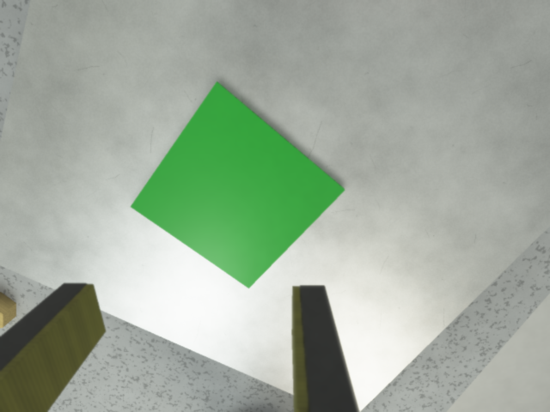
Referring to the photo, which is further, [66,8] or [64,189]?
[64,189]

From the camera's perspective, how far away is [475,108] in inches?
7.29

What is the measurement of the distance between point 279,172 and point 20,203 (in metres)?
0.187

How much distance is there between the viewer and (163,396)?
29.4 cm

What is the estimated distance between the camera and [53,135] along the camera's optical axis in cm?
20.3

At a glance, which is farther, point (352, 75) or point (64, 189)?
point (64, 189)

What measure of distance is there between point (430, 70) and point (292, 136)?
0.285 ft

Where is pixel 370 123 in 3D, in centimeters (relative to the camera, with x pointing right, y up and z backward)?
(5.9, 5.1, -19.1)

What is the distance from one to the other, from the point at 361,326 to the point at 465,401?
1.233 m

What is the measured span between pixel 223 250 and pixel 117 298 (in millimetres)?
102

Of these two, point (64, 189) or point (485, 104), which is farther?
point (64, 189)

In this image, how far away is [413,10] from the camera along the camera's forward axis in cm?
16.8

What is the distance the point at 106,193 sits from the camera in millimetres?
216

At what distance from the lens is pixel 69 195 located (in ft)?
0.716

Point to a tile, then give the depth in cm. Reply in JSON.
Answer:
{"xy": [235, 189], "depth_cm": 20.7}

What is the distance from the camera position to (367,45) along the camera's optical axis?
6.91 inches

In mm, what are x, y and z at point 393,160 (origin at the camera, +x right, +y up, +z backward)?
(75, 29, -199)

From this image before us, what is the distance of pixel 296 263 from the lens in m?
0.231
